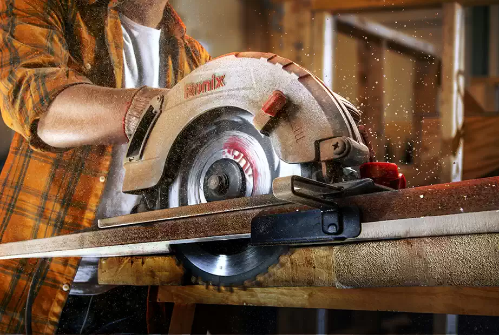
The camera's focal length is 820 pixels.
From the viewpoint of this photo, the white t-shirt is one hundred one centimetres away.
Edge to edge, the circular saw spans twenty-two centimetres.
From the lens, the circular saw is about eighty-five centimetres away.
